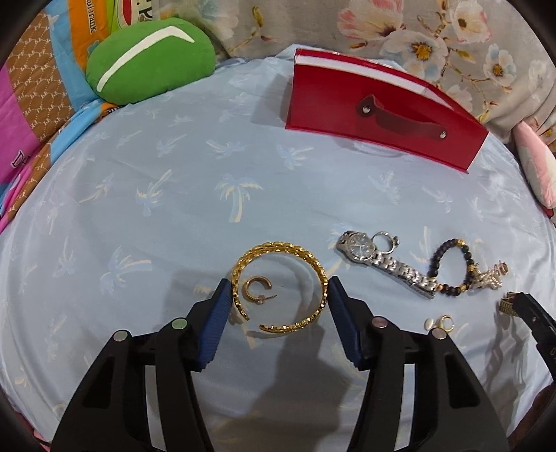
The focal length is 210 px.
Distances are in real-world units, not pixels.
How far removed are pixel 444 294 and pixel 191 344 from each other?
0.183 m

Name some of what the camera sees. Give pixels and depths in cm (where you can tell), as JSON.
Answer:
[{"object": "silver watch", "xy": [382, 263], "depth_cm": 14.5}, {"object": "green cushion", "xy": [149, 64], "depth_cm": 32.3}, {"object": "red jewelry box", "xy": [375, 108], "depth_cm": 19.7}, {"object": "ring", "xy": [384, 242]}, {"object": "black bead bracelet", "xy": [452, 266]}, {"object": "gold chain bangle", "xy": [281, 283]}]

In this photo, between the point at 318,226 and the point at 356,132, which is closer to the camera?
the point at 318,226

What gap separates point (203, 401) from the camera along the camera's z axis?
0.283ft

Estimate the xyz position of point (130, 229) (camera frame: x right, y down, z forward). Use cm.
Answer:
(-12.8, 0.3, 15.4)

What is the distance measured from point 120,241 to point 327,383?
187 millimetres

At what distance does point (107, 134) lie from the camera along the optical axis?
0.877 feet

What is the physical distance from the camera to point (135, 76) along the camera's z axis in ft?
1.034

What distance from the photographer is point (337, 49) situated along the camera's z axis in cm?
44.2

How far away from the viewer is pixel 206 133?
9.81 inches

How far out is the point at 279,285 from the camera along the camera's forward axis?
136 millimetres

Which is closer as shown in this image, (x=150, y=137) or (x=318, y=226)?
(x=318, y=226)

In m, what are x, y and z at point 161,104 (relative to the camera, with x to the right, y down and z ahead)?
(-0.236, -0.245, 0.334)

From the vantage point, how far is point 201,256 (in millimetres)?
145

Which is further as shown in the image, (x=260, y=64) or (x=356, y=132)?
(x=260, y=64)

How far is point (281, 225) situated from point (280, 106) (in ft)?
0.809

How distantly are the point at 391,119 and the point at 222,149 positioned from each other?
200 millimetres

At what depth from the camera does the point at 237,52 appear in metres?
0.472
